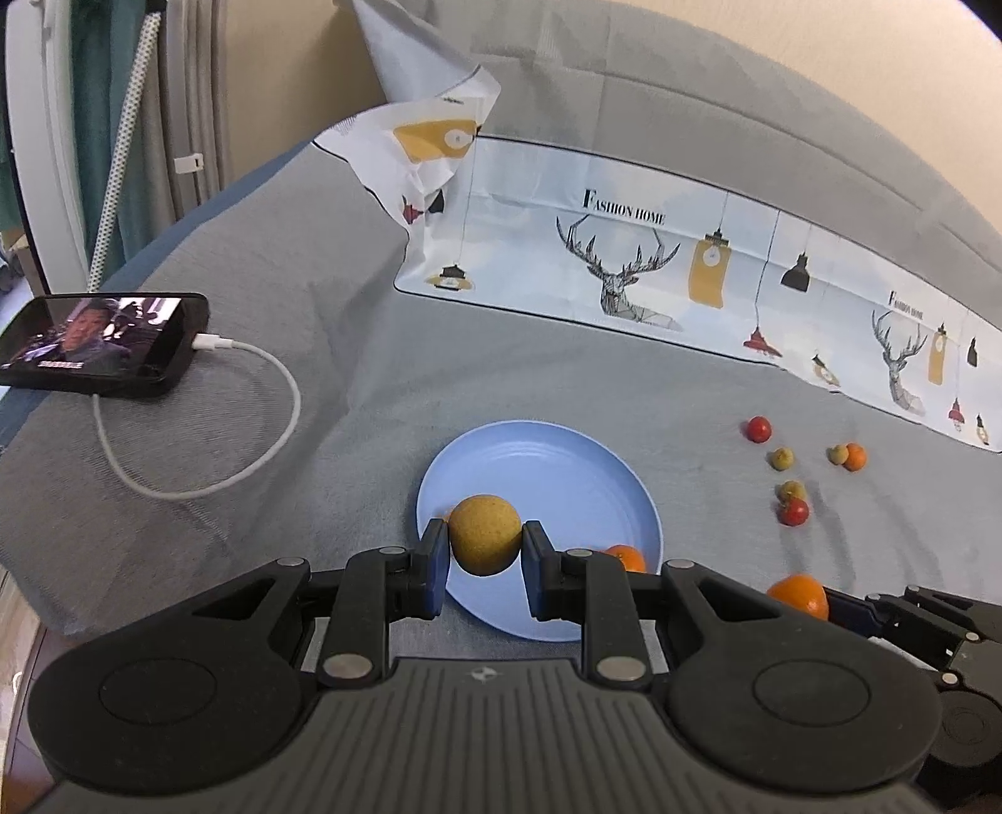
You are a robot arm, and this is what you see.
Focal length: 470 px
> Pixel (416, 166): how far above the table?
13.6 centimetres
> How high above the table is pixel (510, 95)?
23.2 centimetres
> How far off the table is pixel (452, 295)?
0.0 centimetres
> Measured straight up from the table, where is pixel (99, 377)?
18.2 centimetres
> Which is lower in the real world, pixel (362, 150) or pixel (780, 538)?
pixel (780, 538)
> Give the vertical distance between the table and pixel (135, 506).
15.6 centimetres
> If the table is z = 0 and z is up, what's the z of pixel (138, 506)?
15.5 centimetres
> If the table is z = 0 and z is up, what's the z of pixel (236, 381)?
14.7 centimetres
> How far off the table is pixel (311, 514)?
1.7 centimetres
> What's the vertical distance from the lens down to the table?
32.9 centimetres
